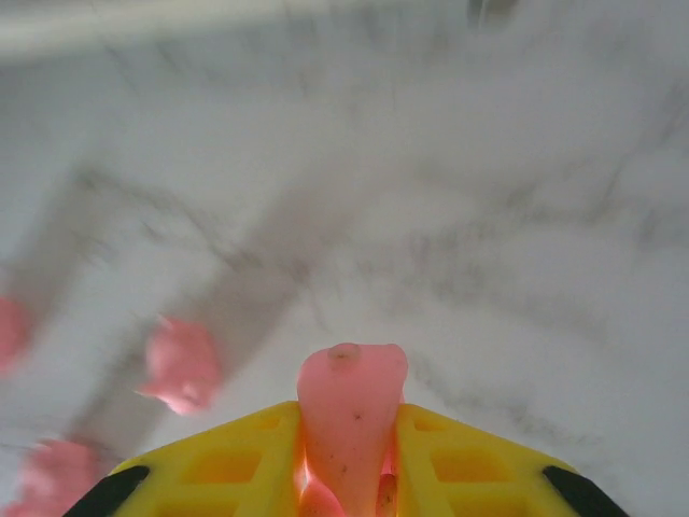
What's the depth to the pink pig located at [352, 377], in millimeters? Close to 90 mm.
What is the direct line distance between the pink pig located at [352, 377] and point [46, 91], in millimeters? About 278 mm, straight-line.
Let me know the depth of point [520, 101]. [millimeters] It's about 223 mm away.
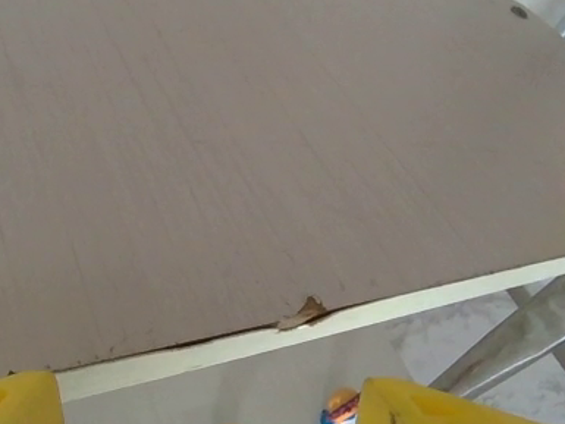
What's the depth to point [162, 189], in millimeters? Close to 154 mm.
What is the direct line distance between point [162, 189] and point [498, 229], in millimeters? About 120 mm, straight-line.
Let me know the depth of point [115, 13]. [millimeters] It's about 206 mm away.
